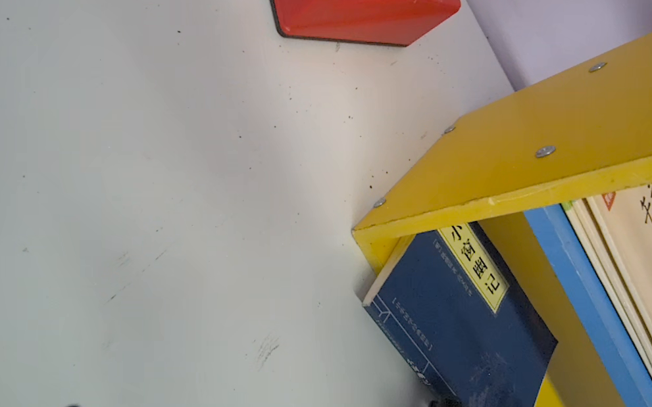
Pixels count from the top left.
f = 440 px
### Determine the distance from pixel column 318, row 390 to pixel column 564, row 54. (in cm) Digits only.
44.5

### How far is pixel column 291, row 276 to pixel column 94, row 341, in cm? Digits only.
12.3

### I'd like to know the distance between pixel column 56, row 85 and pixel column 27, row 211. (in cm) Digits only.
6.6

